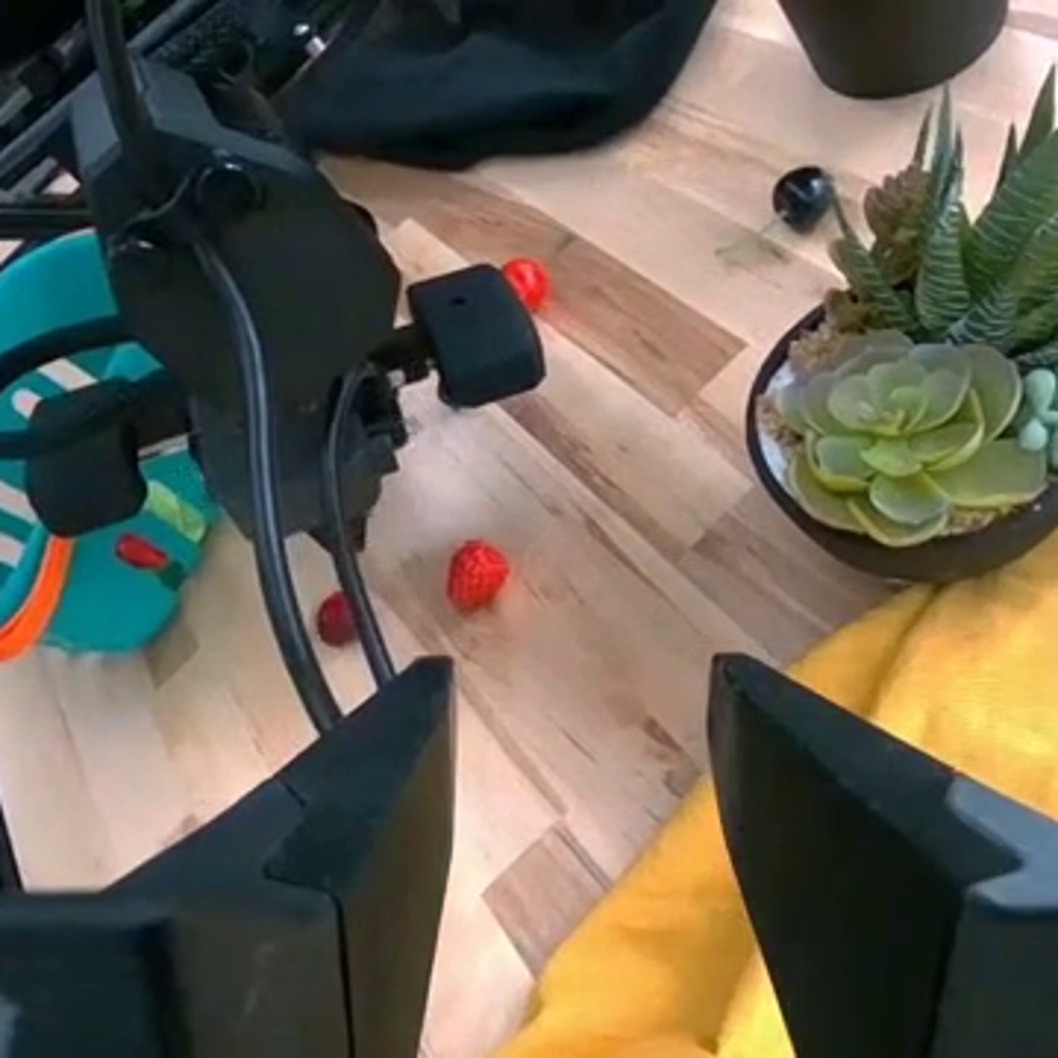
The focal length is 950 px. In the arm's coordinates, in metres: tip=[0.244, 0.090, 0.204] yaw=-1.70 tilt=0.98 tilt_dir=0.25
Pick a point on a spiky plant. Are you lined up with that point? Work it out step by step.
Spiky plant: pixel (991, 280)
Going straight down, the gripper lands at: (906, 925)
Error right in the picture ≈ 0.066 m
Error up in the picture ≈ 0.148 m
Picture right, in the arm's axes = (cos(yaw), sin(yaw)) = (cos(-1.70), sin(-1.70)) = (-0.129, -0.992)
Picture up, in the arm's axes = (-sin(yaw), cos(yaw)) = (0.992, -0.129)
Move = error right × picture right + error up × picture up = 0.066 × (-0.129, -0.992) + 0.148 × (0.992, -0.129) = (0.138, -0.085) m
Target = tip + move = (0.244, 0.090) + (0.138, -0.085) = (0.382, 0.005) m
Distance to move = √(0.138² + (-0.085)²) = 0.162 m
Lined up (within 0.02 m)? 0.162 ≥ 0.02, so no
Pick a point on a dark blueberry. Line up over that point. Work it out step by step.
Dark blueberry: pixel (800, 192)
Going straight down, the gripper lands at: (906, 925)
Error right in the picture ≈ 0.017 m, ignoring height (the point only appears left of the landing spot because of the viewpoint)
Error up in the picture ≈ 0.279 m
Picture right, in the arm's axes = (cos(yaw), sin(yaw)) = (cos(-1.70), sin(-1.70)) = (-0.129, -0.992)
Picture up, in the arm's axes = (-sin(yaw), cos(yaw)) = (0.992, -0.129)
Move = error right × picture right + error up × picture up = 0.017 × (-0.129, -0.992) + 0.279 × (0.992, -0.129) = (0.275, -0.053) m
Target = tip + move = (0.244, 0.090) + (0.275, -0.053) = (0.519, 0.037) m
Distance to move = √(0.275² + (-0.053)²) = 0.280 m
Lined up already (within 0.02 m)? 0.280 ≥ 0.02, so no
